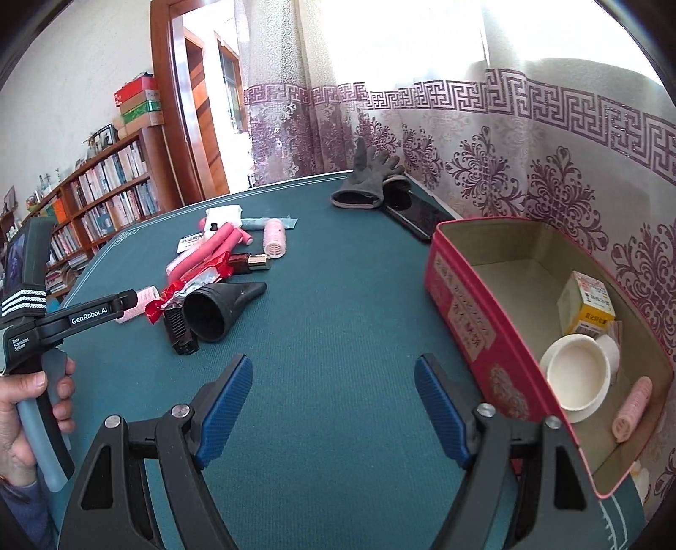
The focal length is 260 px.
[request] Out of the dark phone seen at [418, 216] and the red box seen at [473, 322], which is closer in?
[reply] Going with the red box.
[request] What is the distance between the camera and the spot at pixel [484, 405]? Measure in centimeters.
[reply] Depth: 7.0 centimeters.
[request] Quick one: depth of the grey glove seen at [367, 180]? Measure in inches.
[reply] Roughly 16.2 inches.
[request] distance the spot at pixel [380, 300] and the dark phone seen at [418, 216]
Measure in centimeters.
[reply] They're about 17.5 centimeters apart.
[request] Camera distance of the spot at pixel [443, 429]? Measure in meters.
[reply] Roughly 0.073 meters from the viewpoint.
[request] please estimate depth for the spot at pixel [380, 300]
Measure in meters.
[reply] I'd say 0.244 meters.
